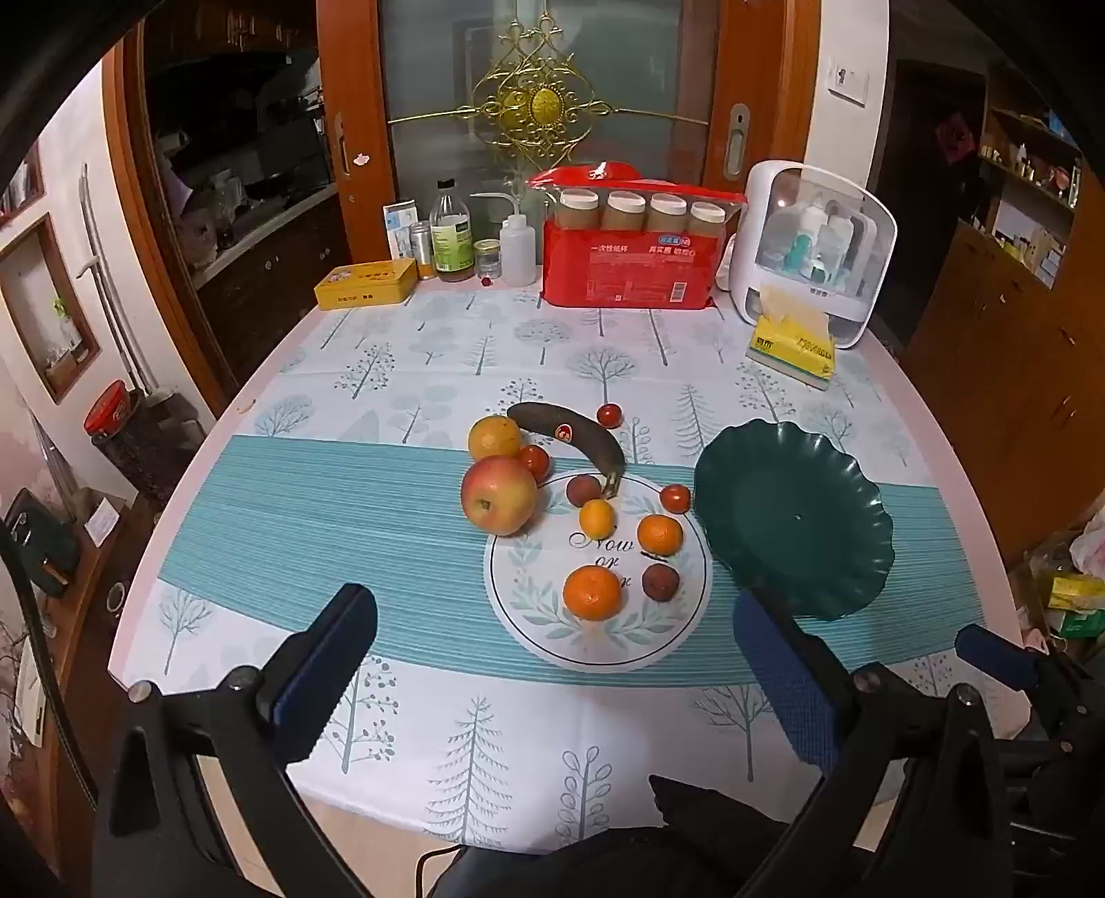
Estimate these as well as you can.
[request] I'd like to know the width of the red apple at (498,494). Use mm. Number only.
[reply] 66
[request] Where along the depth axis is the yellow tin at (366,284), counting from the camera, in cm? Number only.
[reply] 65
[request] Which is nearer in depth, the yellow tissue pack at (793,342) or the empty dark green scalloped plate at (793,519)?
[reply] empty dark green scalloped plate
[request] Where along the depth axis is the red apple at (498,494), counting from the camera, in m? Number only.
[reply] 0.35
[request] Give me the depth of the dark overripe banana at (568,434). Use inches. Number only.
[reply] 17
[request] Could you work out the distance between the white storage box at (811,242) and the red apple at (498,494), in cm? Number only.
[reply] 67
